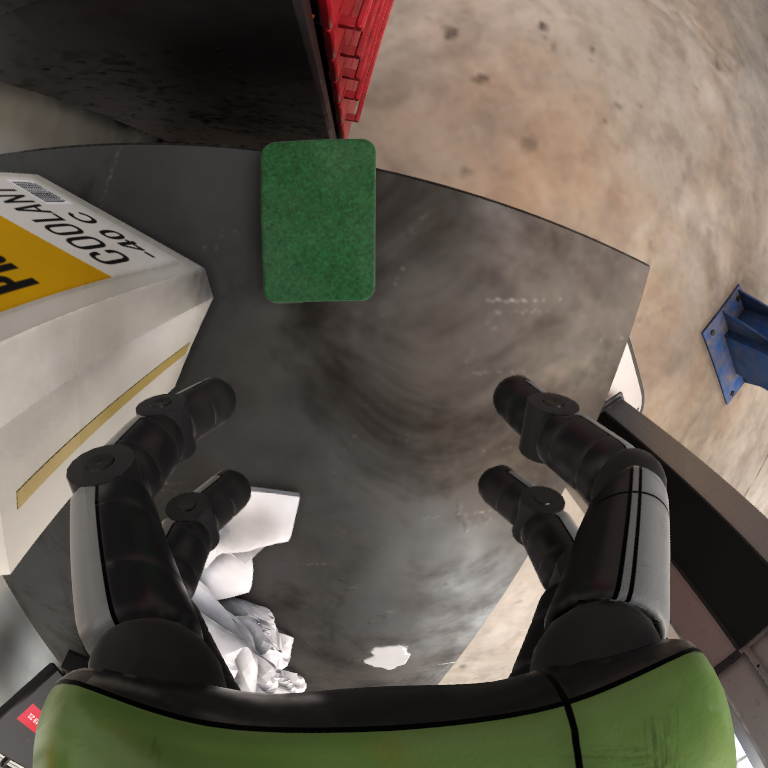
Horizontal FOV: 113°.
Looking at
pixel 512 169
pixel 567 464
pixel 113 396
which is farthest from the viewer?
pixel 512 169

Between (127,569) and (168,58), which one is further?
(168,58)

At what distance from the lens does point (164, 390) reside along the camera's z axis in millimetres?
225

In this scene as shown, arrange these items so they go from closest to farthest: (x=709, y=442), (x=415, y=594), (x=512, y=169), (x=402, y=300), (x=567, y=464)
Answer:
(x=567, y=464) → (x=402, y=300) → (x=415, y=594) → (x=512, y=169) → (x=709, y=442)

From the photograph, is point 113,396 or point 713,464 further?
point 713,464

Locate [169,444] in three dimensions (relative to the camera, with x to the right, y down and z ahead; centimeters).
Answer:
(-5.5, 1.5, 8.8)

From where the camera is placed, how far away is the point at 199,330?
0.250 m

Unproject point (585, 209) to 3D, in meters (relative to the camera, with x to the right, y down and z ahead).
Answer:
(0.625, -0.541, 1.013)

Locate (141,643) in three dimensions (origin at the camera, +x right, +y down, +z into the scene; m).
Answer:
(-0.029, 0.031, 0.033)

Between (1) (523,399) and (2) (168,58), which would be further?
(2) (168,58)

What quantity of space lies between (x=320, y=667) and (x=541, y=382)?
1.489 ft

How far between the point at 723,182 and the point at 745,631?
1.544 m

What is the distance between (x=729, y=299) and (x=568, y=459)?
1.774m

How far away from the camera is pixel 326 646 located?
1.308ft

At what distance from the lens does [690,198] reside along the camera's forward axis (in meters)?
0.997

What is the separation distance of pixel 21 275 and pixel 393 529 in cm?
31.9

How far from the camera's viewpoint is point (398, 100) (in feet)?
2.865

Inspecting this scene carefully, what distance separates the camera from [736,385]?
129.6 cm

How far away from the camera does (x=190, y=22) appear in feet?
0.662

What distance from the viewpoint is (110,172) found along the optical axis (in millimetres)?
200

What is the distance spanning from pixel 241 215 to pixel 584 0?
148.7 cm

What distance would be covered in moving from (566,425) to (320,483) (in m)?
0.242

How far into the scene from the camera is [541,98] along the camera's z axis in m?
0.877
